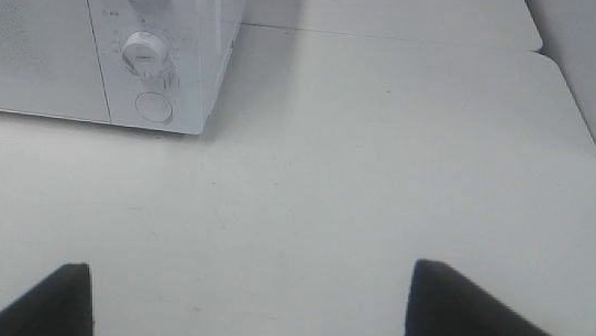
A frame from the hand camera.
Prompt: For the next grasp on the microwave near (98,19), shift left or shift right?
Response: My answer: left.

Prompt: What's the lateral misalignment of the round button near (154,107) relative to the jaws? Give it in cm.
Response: Close to 8.3 centimeters to the left.

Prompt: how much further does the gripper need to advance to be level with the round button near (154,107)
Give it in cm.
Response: Roughly 40.6 centimeters ahead of the tips.

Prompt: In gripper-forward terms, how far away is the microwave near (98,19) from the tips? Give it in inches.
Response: 14.9 inches more.

